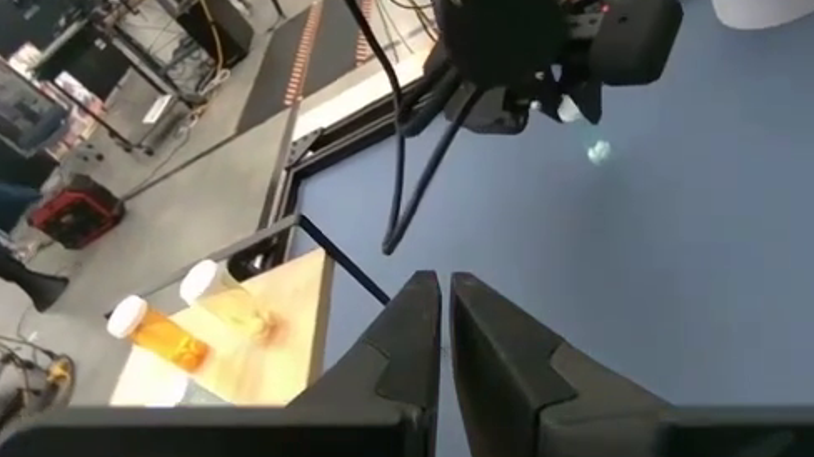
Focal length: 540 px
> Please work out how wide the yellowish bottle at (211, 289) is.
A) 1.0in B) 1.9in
A
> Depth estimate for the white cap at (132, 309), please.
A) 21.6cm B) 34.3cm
B
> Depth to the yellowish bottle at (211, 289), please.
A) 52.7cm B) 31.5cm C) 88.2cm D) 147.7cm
B
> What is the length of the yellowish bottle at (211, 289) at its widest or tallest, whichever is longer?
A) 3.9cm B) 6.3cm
B
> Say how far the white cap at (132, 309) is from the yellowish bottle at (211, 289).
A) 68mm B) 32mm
A
